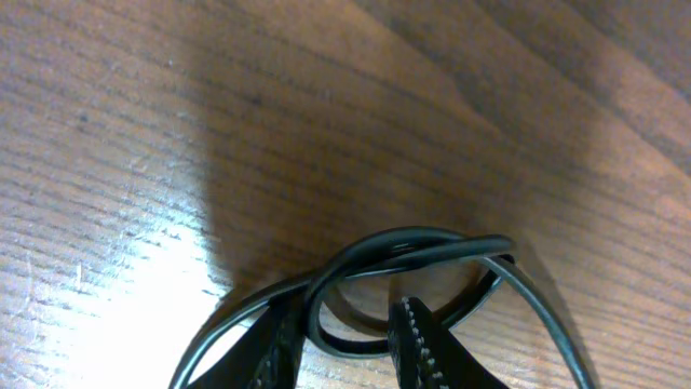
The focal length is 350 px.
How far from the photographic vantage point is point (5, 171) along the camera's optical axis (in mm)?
79

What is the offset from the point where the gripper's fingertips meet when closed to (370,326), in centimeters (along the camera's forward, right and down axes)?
(0.6, 0.8, 0.4)

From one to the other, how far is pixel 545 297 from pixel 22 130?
14.5 centimetres

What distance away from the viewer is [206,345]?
0.09 meters

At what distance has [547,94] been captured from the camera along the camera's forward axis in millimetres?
92

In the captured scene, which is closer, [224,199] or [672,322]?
[224,199]

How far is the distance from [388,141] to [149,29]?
0.196 ft

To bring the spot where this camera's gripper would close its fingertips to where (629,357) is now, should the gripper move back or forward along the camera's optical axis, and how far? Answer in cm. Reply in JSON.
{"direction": "forward", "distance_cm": 2.4}

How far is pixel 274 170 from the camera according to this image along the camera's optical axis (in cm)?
8.7

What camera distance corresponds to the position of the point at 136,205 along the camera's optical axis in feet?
0.28

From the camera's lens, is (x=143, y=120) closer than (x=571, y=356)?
Yes

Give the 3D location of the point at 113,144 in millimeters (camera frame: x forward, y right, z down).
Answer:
(81, -54, -12)

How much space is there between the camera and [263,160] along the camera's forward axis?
0.09 metres

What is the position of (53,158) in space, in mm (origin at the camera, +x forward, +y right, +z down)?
(79, -67, -8)

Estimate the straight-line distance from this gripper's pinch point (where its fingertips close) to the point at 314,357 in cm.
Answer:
1.7

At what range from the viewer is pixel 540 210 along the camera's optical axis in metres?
0.10

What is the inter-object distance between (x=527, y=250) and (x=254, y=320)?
81 millimetres

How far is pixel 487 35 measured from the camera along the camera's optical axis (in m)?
0.09

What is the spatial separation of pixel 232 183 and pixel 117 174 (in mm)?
27

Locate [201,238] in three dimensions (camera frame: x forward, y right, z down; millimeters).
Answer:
(89, -37, 11)

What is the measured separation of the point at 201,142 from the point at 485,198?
2.97 inches

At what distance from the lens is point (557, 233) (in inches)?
4.07

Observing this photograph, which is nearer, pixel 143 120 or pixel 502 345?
pixel 143 120

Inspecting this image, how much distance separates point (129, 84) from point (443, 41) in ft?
0.24

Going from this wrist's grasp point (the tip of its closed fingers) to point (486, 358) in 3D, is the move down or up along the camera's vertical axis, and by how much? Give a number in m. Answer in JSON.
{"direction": "down", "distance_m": 0.018}
